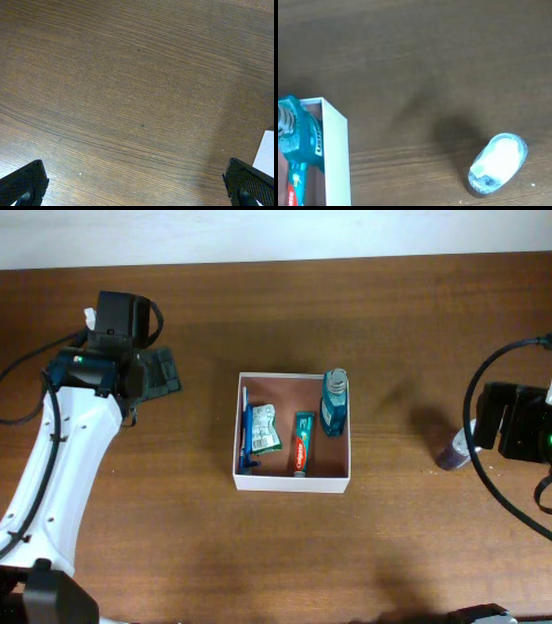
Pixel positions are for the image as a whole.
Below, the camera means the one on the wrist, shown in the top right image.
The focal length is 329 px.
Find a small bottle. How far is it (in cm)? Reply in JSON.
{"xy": [495, 164], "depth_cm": 33.0}
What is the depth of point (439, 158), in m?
0.490
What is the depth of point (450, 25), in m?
0.539
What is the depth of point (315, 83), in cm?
52.1
